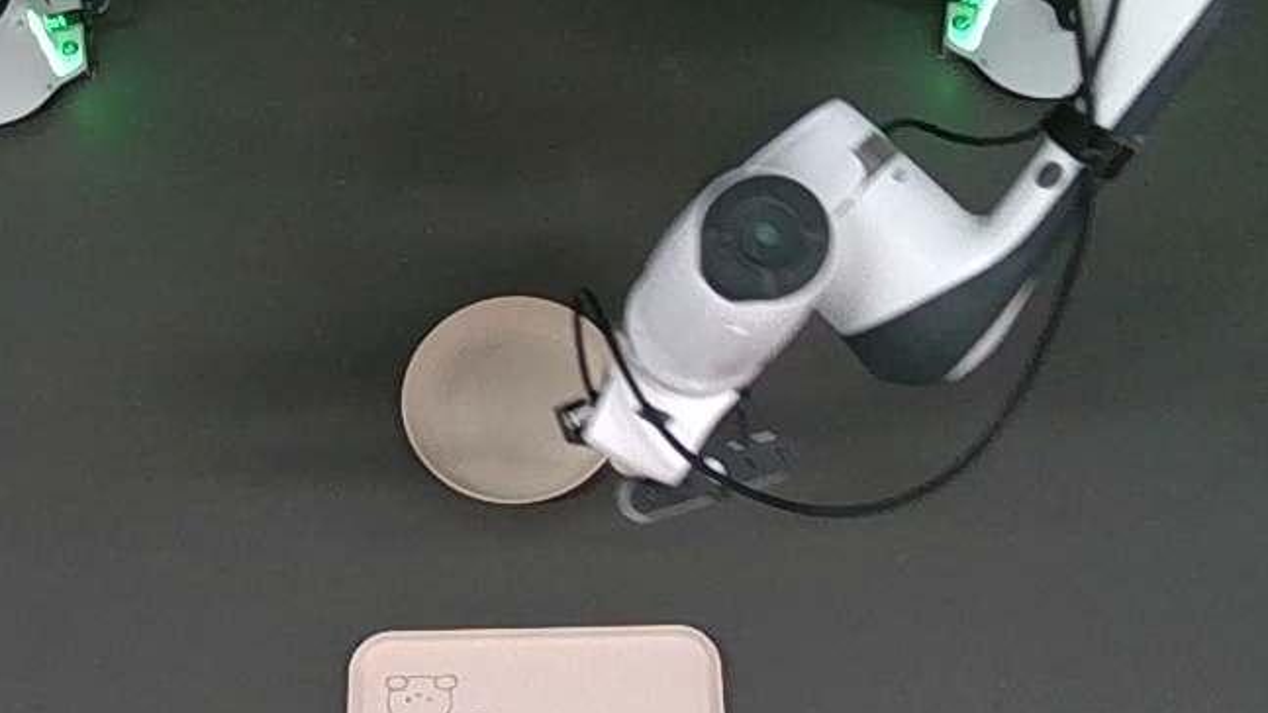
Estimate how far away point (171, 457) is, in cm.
113.9
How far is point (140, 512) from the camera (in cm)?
111.8
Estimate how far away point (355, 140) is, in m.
1.240
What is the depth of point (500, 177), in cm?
121.1
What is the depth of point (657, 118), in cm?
123.4
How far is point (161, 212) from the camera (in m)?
1.225
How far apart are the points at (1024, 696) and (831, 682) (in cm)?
15.2
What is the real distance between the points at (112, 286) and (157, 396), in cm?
12.4
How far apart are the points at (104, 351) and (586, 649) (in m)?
0.519
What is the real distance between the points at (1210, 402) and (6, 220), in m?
1.112
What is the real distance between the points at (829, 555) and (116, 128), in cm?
79.5
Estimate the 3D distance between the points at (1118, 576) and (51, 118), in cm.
107.2
